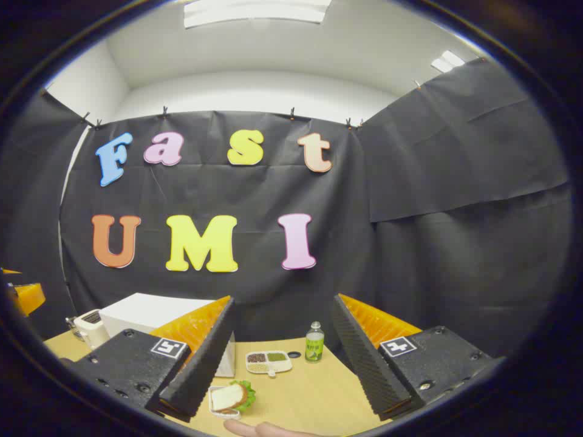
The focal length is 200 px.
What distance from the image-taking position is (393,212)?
0.81m

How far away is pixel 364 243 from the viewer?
932mm

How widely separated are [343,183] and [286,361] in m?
0.98

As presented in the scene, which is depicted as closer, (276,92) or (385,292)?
(385,292)

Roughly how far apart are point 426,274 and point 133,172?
1.46 metres

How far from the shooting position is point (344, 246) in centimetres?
93.8

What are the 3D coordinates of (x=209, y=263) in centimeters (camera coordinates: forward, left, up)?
(81.8, 37.4, -23.7)

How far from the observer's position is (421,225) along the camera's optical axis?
0.66 meters

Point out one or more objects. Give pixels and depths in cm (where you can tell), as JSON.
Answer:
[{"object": "white toaster-like appliance", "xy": [89, 328]}, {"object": "microwave oven", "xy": [147, 312], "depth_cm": 42.5}, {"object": "food", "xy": [231, 397]}, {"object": "bottle", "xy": [315, 344], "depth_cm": 50.4}, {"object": "sectioned white dish", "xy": [268, 362], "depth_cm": 51.1}]

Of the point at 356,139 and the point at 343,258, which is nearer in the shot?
the point at 343,258

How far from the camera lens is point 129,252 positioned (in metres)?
0.69

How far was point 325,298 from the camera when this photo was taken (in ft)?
2.90

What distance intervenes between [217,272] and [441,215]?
0.99m

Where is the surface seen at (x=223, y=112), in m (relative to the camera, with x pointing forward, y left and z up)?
(0.972, 0.403, 0.742)

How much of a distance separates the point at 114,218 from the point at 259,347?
0.97m

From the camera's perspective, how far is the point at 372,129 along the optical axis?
0.97m

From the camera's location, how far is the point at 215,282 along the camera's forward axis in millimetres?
809

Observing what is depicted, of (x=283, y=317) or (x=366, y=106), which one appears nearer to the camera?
(x=283, y=317)
